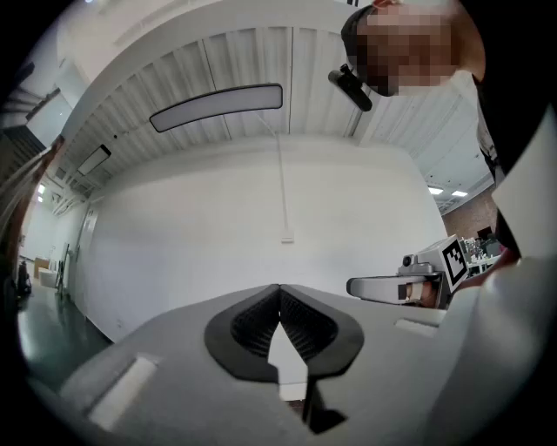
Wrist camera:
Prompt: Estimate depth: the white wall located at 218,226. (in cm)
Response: 101.8

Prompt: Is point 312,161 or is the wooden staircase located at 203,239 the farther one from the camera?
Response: no wooden staircase visible

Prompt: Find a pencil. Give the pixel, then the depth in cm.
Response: no pencil in view

